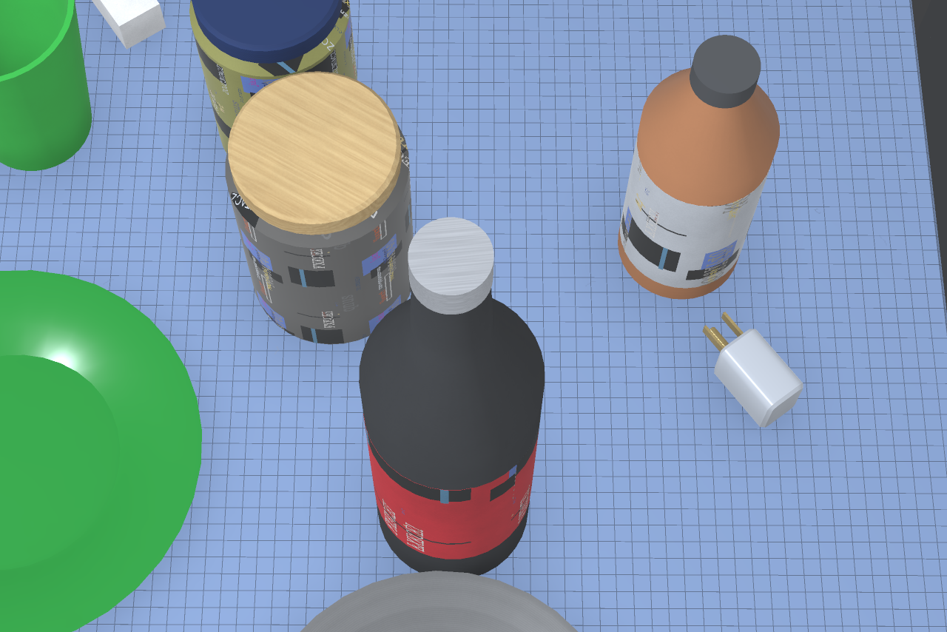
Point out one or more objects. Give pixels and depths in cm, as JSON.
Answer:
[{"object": "bottle", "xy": [452, 408], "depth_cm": 68.2}]

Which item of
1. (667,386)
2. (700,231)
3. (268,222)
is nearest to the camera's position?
(268,222)

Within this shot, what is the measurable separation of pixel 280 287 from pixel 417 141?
150mm

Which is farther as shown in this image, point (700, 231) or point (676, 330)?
point (676, 330)

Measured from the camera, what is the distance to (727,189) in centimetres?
81.9

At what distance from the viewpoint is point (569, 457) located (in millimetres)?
901

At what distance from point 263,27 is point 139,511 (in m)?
0.247

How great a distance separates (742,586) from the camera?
87.5 cm

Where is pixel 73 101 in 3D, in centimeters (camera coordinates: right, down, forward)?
(-20.9, -11.2, 92.0)

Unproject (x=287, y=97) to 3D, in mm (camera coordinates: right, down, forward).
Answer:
(-86, -101, 817)

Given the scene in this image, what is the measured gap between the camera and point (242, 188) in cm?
79.9

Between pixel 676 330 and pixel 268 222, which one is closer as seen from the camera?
pixel 268 222

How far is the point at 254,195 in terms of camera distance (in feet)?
2.614

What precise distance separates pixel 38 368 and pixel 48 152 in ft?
0.389

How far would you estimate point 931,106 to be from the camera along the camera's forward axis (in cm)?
154.5

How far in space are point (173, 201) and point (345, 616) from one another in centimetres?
25.4

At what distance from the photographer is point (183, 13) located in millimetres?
1002

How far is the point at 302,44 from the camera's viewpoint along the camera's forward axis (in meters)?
0.836
